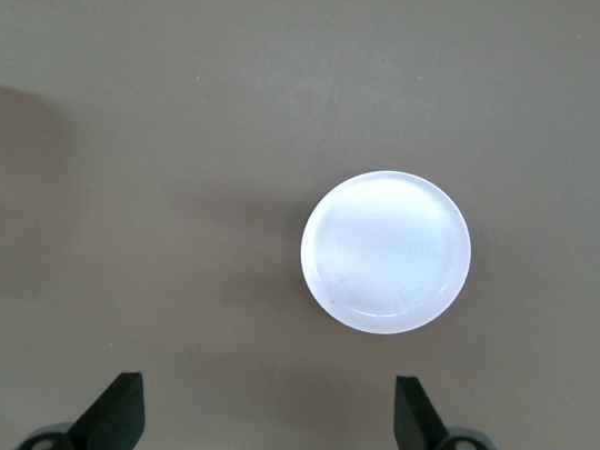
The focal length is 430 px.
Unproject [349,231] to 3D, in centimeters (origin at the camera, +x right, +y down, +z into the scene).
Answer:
(5.6, 0.8, 48.6)

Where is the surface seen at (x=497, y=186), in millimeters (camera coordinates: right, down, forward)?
(214, -42, 465)

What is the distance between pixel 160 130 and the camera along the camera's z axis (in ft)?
1.62

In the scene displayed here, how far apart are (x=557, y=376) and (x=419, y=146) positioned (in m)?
0.32

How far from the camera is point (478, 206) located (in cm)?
47.1

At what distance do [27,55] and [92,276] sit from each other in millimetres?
269

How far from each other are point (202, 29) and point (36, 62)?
202 millimetres

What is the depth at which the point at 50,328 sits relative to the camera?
55.5 cm

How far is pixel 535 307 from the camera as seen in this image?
1.590 ft

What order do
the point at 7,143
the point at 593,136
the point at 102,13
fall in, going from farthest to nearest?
the point at 7,143 → the point at 102,13 → the point at 593,136

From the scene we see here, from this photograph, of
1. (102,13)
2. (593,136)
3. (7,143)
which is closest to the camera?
(593,136)

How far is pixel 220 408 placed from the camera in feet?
1.81

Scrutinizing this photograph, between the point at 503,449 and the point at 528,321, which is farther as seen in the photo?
the point at 503,449

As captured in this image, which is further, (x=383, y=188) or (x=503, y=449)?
(x=503, y=449)

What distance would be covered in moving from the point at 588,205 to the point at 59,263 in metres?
0.62

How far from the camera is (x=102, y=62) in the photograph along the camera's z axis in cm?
48.6

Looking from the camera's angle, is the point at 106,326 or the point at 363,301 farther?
the point at 106,326

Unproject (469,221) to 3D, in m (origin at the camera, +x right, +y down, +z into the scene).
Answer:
(0.188, -0.004, 0.475)

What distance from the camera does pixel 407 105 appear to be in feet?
1.51

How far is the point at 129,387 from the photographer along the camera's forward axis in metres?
0.14

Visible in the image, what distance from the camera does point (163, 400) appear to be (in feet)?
1.83

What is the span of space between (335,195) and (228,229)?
13.2 cm

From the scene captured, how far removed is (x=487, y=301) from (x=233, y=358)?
0.31 metres
